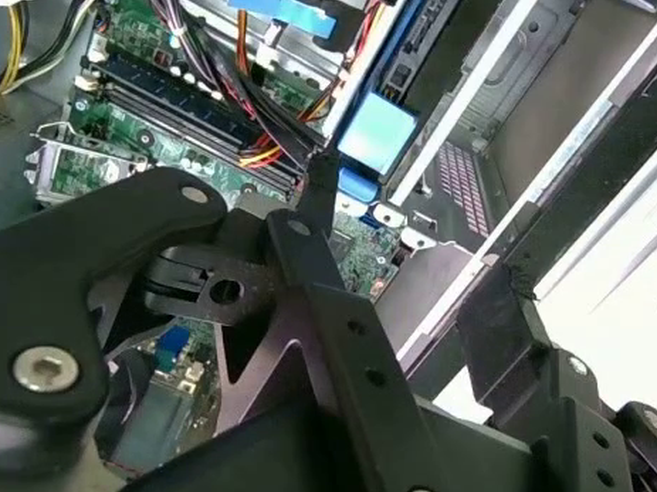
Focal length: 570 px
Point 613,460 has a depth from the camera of 8.3 cm.
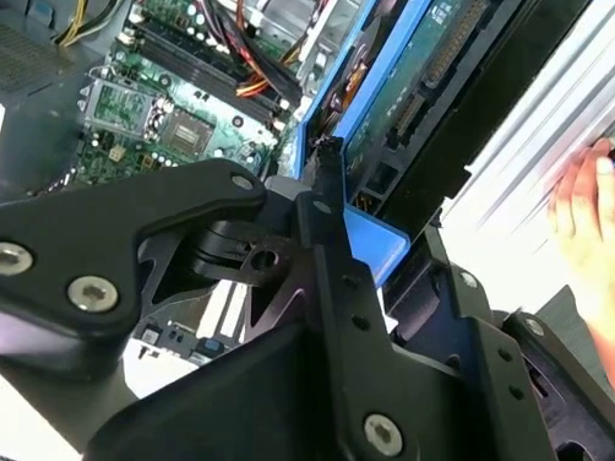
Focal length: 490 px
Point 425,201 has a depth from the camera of 13.2 cm.
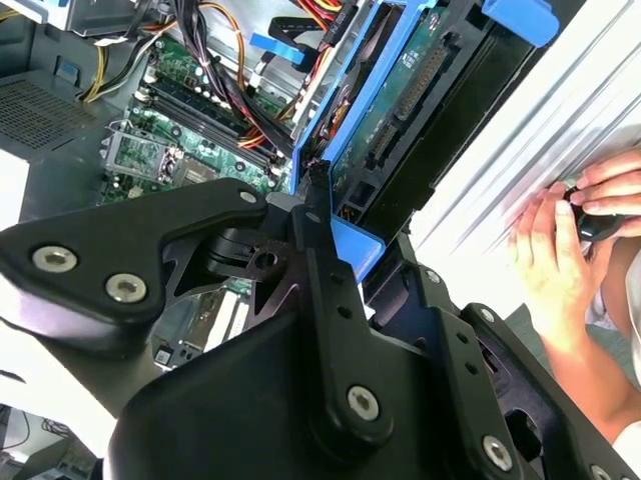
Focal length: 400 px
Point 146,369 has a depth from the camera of 6.7 cm.
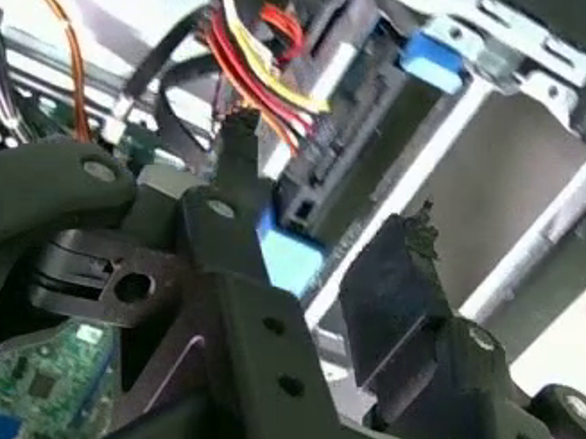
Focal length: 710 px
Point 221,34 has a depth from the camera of 20.3 cm.
